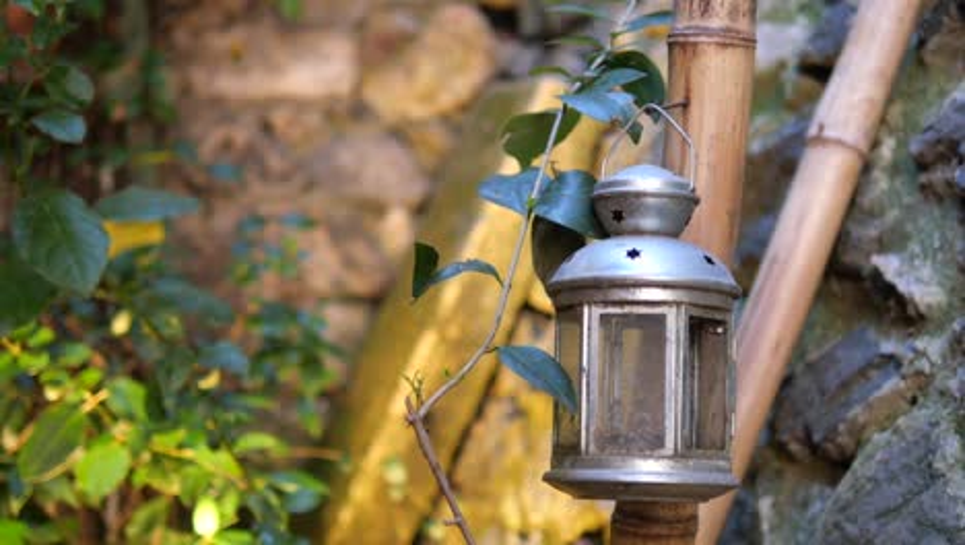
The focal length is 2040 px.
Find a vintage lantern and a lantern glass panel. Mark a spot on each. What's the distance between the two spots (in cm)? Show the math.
Vintage lantern: at (644, 349), depth: about 118.9 cm
Lantern glass panel: at (631, 385), depth: about 119.0 cm
Offset across the image: about 2.2 cm
Depth offset = 119.0 - 118.9 = 0.1 cm
Straight-line distance = sqrt(offset across the image^2 + depth offset^2) = sqrt(2.2^2 + 0.1^2) = 2.2 cm
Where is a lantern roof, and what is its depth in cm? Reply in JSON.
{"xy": [644, 267], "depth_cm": 115.6}
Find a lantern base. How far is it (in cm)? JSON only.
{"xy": [646, 482], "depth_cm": 114.4}
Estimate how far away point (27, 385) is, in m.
1.528
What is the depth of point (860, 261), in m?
1.429
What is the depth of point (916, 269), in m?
1.384
